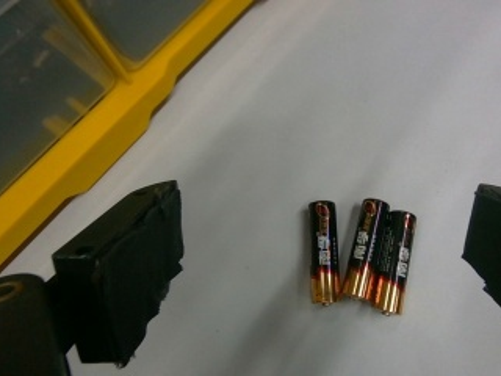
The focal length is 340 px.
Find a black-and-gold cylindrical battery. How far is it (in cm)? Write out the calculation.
Pixel: (326, 285)
Edge pixels: (323, 201), (325, 304)
Span in pixels = sqrt((325 - 323)^2 + (304 - 201)^2) = 103 px
Actual span: about 4.9 cm
Depth = focal length * actual span / span in pixels = 340 * 4.9 / 103 = 16.2 cm
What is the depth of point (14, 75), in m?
0.134
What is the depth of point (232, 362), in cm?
15.8
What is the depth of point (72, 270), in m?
0.060
